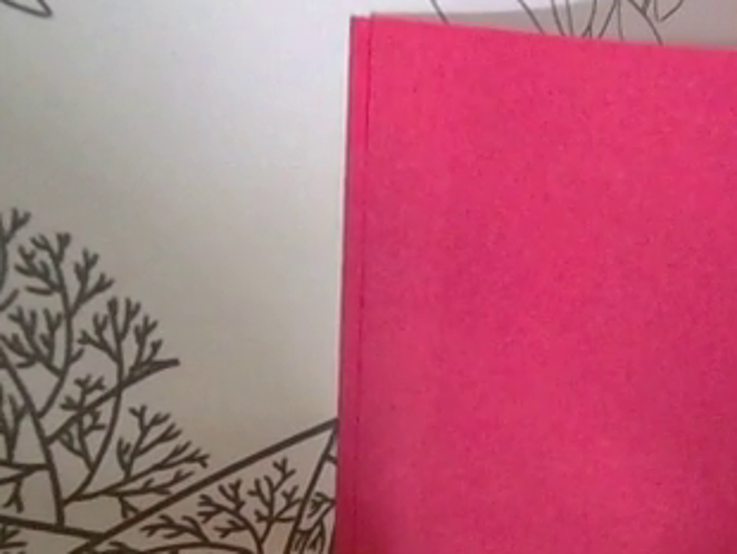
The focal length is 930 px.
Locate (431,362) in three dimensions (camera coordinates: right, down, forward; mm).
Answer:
(6, 8, 91)

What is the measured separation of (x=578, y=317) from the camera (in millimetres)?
94

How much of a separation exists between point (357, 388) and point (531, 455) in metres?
0.021

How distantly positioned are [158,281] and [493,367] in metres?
0.035

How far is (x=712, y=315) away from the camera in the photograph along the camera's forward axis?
9.6 centimetres

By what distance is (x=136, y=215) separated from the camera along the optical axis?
74 mm

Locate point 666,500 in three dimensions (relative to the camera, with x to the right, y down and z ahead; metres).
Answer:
(0.033, 0.025, 0.099)

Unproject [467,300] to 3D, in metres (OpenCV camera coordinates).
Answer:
(0.010, 0.002, 0.091)

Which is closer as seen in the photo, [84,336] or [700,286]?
[84,336]

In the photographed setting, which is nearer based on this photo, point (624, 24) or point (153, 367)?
point (153, 367)

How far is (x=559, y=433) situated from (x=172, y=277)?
4.4 centimetres

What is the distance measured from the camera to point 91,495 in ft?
0.249

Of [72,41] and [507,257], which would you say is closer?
[72,41]

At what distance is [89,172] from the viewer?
0.235 feet

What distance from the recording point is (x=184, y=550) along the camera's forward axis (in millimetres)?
81

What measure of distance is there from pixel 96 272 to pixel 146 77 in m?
0.015

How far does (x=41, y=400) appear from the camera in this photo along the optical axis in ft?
0.238

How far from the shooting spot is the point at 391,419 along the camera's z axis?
3.56 inches

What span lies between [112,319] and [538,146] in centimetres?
4.3

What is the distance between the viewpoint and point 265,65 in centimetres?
7.8
